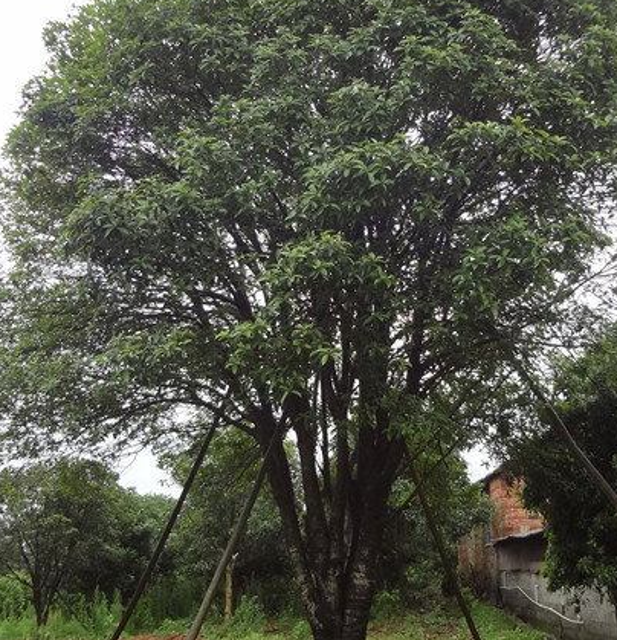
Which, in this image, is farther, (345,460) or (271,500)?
(271,500)

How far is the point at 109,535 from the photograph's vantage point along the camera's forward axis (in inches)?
925

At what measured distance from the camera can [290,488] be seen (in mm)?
10252

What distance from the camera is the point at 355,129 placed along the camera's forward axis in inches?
275

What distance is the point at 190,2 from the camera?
809cm

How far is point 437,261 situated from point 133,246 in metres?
3.06

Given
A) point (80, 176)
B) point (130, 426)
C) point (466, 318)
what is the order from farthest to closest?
point (130, 426) > point (80, 176) > point (466, 318)

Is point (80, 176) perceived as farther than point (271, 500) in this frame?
No

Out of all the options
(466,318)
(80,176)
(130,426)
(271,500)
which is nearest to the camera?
(466,318)

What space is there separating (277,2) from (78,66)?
257cm

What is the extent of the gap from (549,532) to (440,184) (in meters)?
7.71

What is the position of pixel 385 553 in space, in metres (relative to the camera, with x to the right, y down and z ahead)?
(2.37, 7.16, 22.20)

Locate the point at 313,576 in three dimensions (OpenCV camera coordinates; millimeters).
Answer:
(75, 3410, 9675)

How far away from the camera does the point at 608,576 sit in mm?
9862

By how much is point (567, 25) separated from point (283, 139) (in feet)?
11.2

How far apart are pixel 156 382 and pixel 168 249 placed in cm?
141

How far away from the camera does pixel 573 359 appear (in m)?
9.22

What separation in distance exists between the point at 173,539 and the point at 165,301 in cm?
1828

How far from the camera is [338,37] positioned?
7.64m

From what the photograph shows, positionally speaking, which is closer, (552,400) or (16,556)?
(552,400)

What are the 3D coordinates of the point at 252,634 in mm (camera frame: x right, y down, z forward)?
(-1375, 7812, 18140)

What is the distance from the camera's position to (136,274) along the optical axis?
763cm

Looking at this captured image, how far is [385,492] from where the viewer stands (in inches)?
382
